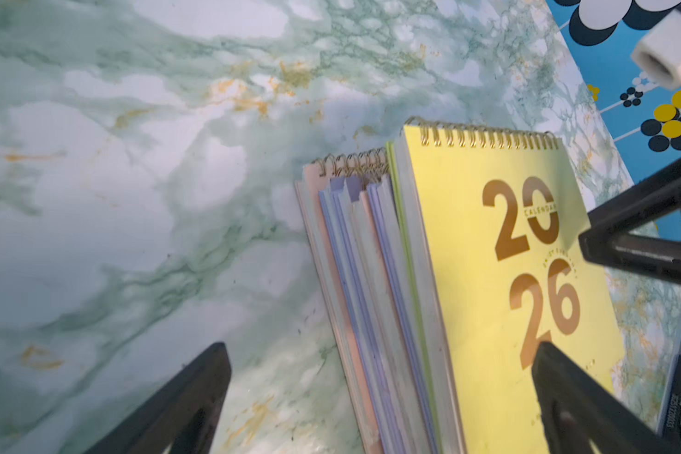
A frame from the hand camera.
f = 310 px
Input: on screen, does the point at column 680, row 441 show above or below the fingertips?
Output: below
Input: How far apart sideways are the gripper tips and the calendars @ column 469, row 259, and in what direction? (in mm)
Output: right by 41 mm
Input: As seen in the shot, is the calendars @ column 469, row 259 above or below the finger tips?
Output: above
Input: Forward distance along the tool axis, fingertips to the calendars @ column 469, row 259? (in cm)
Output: around 4.4 cm
